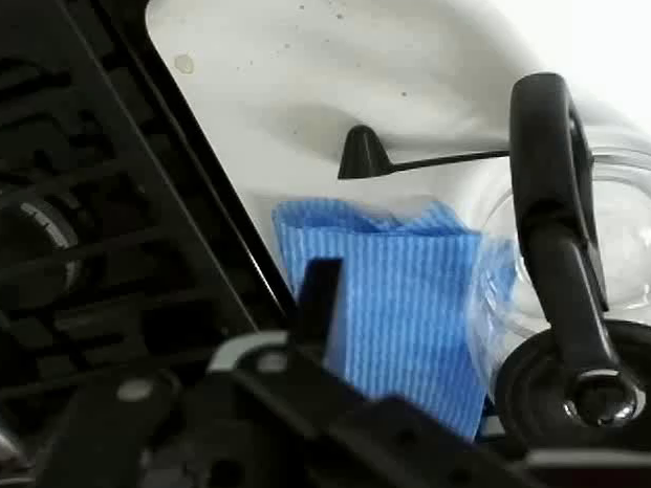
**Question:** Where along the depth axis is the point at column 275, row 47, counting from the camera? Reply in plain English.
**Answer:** Around 17.8 in.

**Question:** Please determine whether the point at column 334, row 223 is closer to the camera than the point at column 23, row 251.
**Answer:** yes

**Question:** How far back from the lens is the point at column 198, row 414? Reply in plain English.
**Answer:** I'd say 4.6 in.

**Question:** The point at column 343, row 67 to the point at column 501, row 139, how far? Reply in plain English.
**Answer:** roughly 4.0 in

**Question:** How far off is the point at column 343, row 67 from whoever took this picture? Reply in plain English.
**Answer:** Roughly 17.6 in.

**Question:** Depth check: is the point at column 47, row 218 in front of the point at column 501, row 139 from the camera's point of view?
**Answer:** no

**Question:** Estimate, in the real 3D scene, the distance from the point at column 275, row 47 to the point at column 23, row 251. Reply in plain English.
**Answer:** About 10.2 in.

